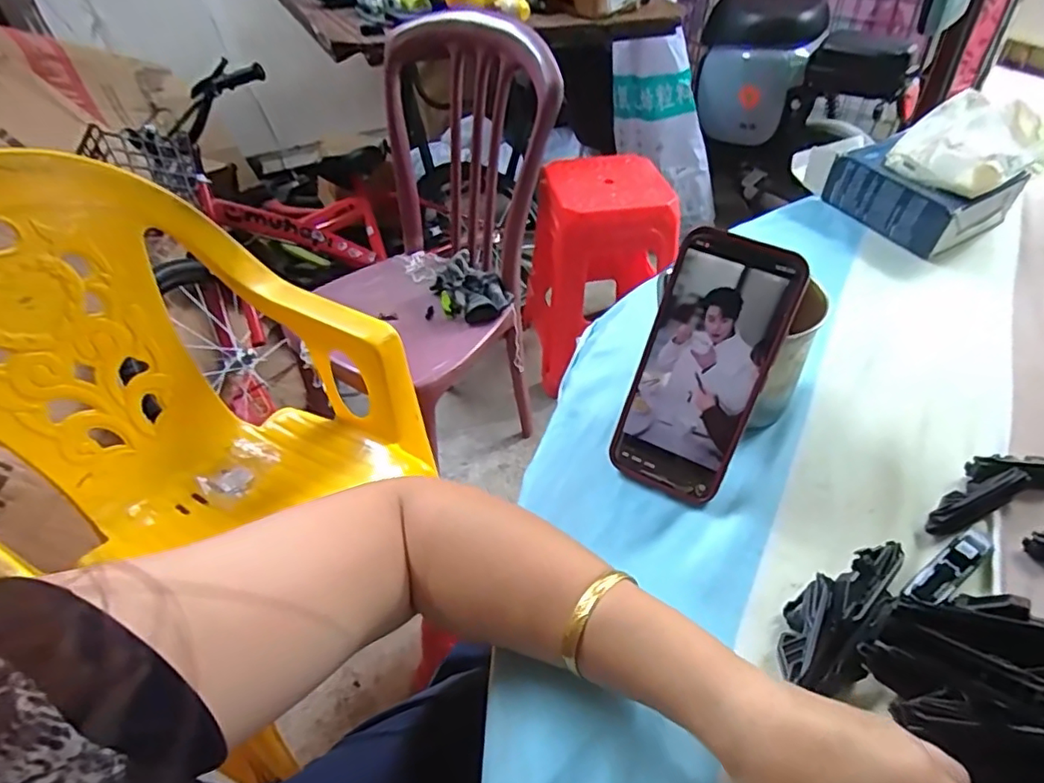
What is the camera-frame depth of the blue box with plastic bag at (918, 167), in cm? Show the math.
Edges: (836, 209), (1024, 111)
Real size across the view ≈ 21.7 cm
Apparent size = √((1024 − 836)² + (209 − 111)²) = 212 px
Focal length ≈ 590 px
Distance = focal length × real size / apparent size = 590 × 21.7 / 212 = 60.4 cm
